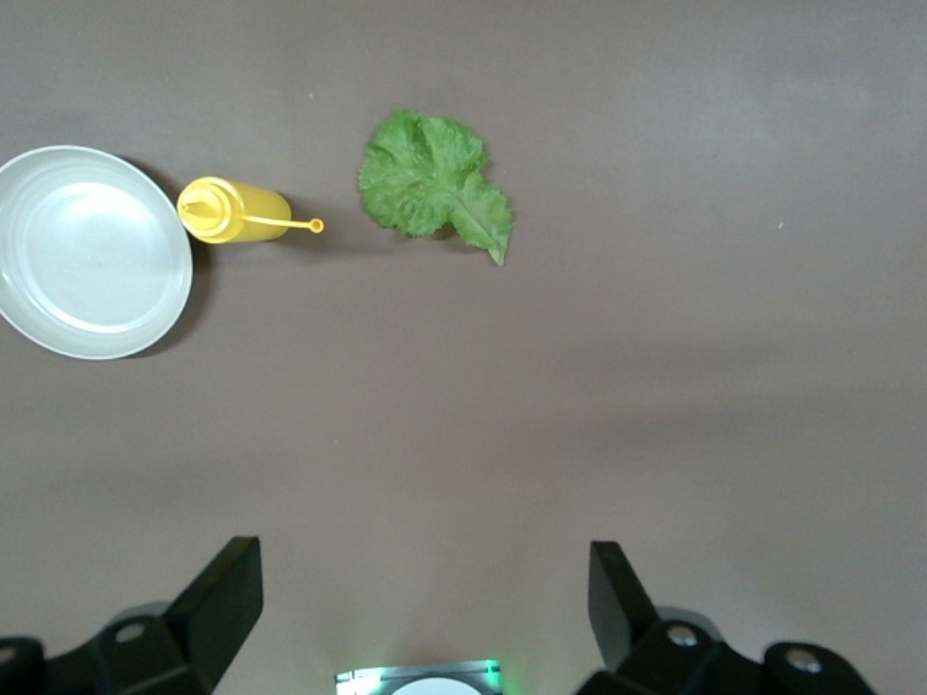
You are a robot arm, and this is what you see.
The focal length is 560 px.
Prompt: Moving the lettuce toward the yellow bottle: is that a move to the left or to the right in this view?
Response: Left

Prompt: Would the robot find the lettuce too wide for its fingers, which open to 70 mm?
Response: Yes

